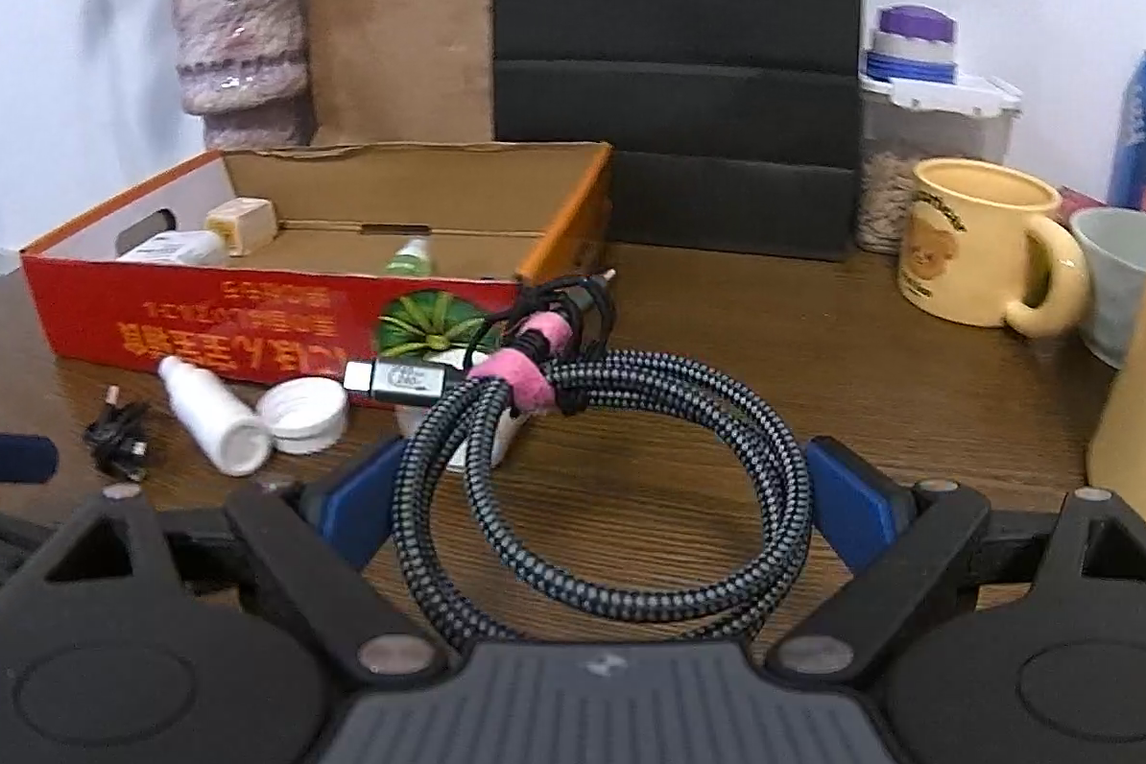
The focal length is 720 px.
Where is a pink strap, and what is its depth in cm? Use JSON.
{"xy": [530, 387], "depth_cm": 15.5}
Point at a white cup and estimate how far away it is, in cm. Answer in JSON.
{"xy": [1122, 278], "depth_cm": 30.1}
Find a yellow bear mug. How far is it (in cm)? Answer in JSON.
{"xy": [978, 230], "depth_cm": 36.1}
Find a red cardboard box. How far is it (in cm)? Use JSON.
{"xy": [509, 213], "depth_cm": 50.9}
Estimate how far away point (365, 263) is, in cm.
47.5
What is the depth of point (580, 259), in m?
0.387
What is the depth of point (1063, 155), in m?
0.510
